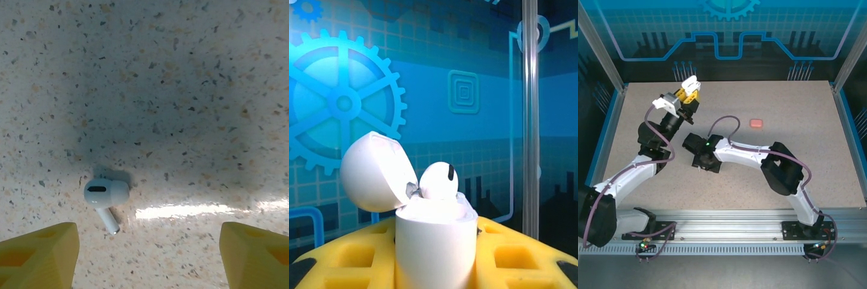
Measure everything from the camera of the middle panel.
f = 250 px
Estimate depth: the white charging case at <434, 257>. The camera is separated from the white charging case at <434, 257> by 5.5 centimeters.
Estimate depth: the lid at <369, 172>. The camera is separated from the lid at <369, 172> by 5.6 centimeters.
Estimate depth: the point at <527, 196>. The camera is separated from the point at <527, 196> by 85.5 centimeters.
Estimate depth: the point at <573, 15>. The camera is separated from the point at <573, 15> by 72.9 centimeters.
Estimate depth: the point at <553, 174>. The camera is separated from the point at <553, 174> by 80.5 centimeters.
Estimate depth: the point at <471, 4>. The camera is separated from the point at <471, 4> by 70.1 centimeters.
